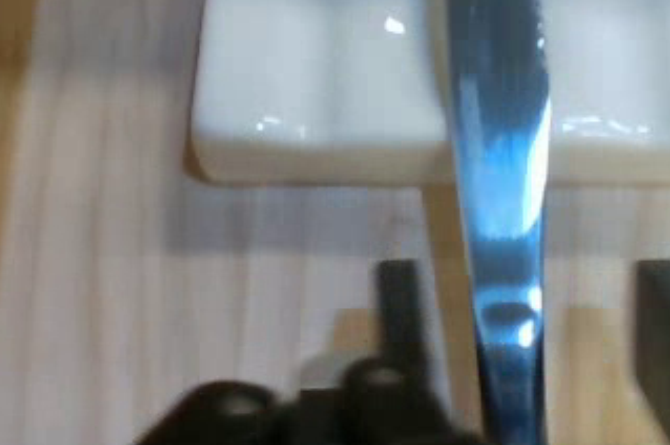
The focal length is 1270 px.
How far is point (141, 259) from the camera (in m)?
0.247
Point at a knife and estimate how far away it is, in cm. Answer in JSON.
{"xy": [498, 70], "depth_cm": 22.5}
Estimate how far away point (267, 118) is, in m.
0.231
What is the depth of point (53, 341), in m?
0.243
